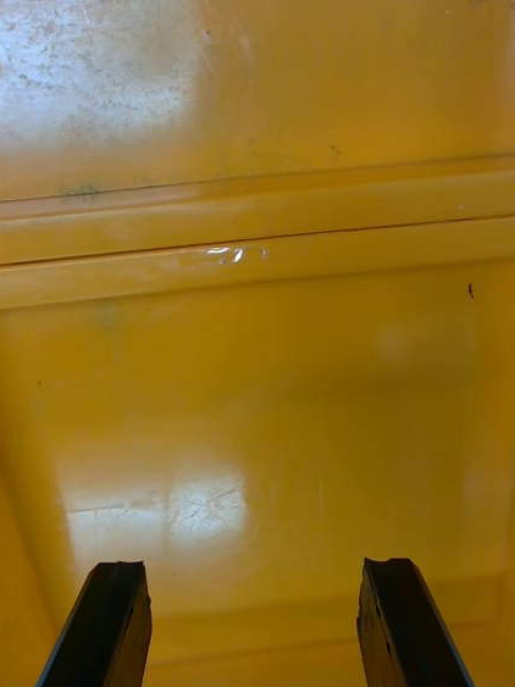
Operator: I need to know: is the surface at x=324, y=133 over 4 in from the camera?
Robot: Yes
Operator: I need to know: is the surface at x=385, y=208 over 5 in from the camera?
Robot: Yes
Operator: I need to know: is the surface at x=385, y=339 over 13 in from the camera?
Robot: No
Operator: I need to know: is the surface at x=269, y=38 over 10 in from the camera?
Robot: No
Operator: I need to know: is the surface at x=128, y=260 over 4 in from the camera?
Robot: Yes
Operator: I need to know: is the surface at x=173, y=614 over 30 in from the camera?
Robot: No
